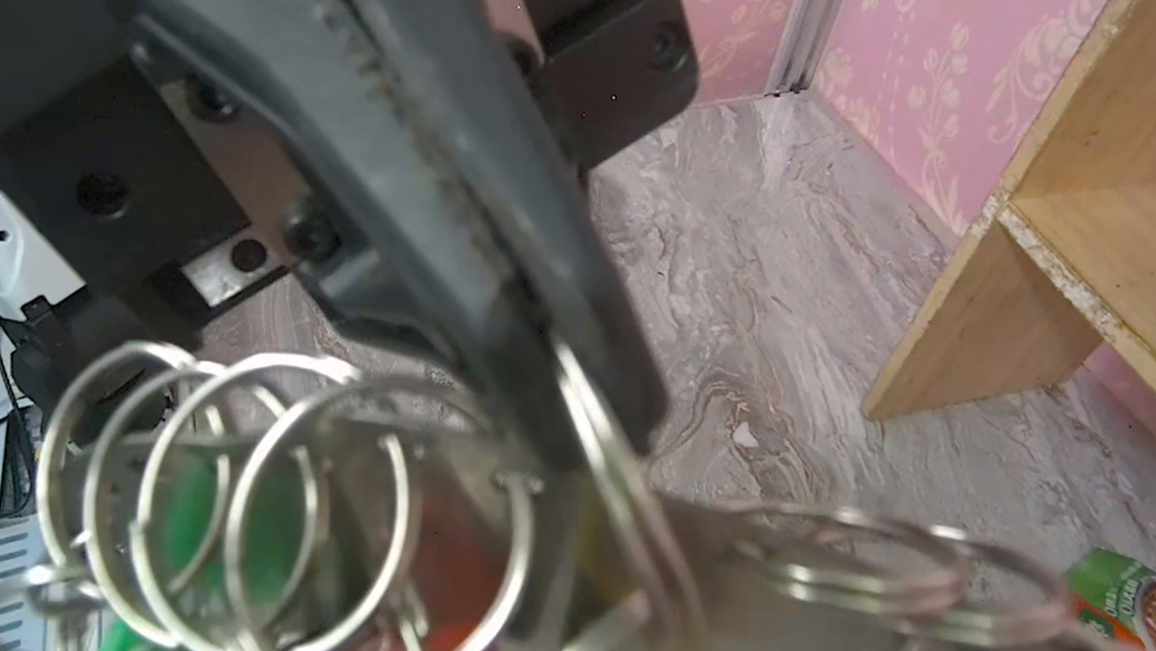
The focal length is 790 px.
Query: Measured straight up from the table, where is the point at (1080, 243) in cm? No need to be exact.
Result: about 21 centimeters
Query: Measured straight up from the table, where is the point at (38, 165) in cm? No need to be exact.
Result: about 42 centimeters
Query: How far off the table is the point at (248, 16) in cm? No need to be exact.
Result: about 46 centimeters
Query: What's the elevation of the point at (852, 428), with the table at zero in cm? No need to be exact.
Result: about 0 centimeters
